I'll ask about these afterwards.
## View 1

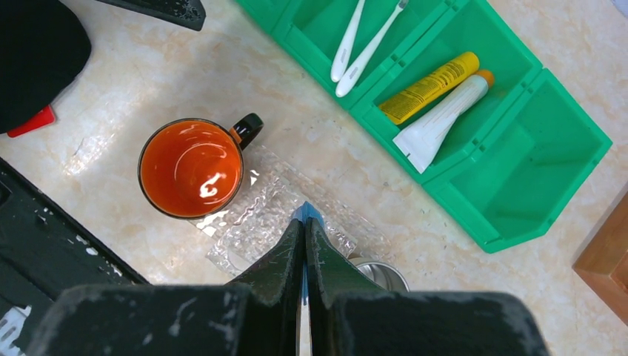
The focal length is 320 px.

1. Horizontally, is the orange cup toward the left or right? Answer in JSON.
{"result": "left"}
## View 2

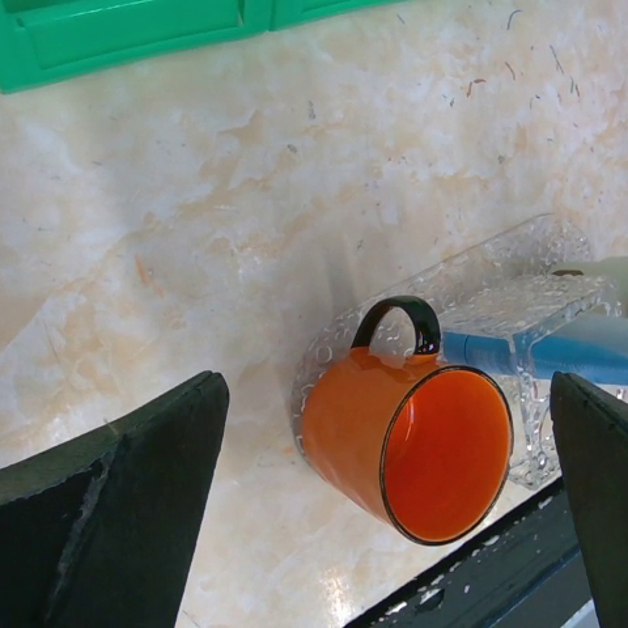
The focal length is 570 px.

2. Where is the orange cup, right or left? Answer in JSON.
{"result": "right"}
